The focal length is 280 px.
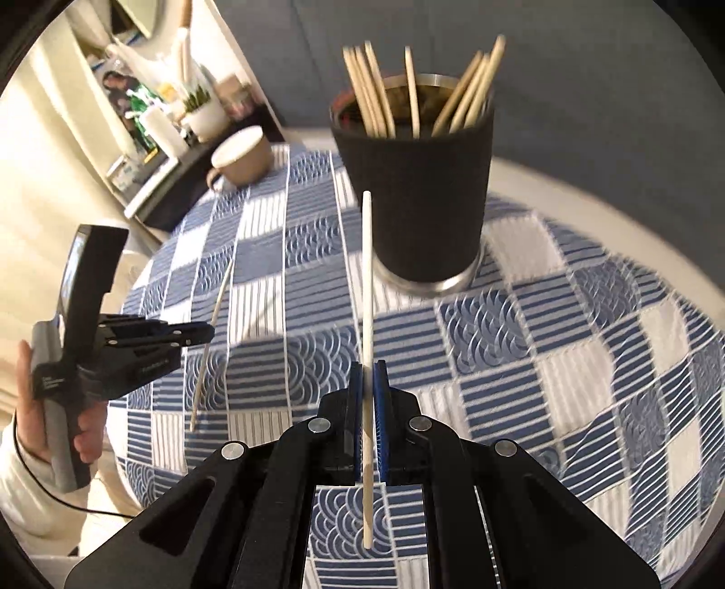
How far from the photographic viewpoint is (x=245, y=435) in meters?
0.232

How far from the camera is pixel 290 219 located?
13.54 inches

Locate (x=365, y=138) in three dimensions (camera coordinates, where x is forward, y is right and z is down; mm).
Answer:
(129, 2, -85)

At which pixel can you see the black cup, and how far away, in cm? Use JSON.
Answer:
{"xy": [417, 194], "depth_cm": 15.4}

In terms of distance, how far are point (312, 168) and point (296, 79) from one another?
7.24 inches

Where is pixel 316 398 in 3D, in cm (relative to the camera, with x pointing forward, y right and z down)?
(23.4, -3.9, 8.6)

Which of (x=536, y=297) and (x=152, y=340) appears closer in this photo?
(x=152, y=340)

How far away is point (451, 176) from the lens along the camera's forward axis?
0.461 ft

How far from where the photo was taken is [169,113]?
1.661 feet

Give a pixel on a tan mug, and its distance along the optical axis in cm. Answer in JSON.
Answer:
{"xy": [242, 156], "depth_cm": 35.5}

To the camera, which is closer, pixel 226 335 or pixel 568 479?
pixel 568 479

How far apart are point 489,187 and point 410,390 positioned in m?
0.258

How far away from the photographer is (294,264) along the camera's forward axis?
0.308 m

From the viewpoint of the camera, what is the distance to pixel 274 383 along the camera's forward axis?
0.820 ft

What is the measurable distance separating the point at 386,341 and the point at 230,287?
0.204m

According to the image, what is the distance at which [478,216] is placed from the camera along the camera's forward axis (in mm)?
187

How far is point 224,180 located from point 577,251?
577mm

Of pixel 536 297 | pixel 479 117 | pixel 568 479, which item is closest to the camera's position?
pixel 479 117

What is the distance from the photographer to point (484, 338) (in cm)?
22.2
